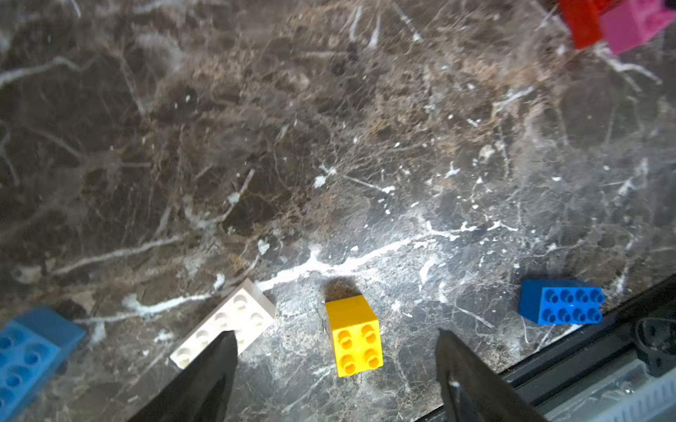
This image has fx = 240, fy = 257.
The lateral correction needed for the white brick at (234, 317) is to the left.
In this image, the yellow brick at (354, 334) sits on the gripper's right.
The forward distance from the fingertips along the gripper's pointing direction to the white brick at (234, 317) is 51 mm.
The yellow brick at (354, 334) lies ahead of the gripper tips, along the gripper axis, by 43 mm.
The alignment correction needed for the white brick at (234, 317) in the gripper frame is 69 mm to the left and 45 mm down.
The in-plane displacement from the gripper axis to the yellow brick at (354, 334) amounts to 12 mm to the right and 50 mm down.
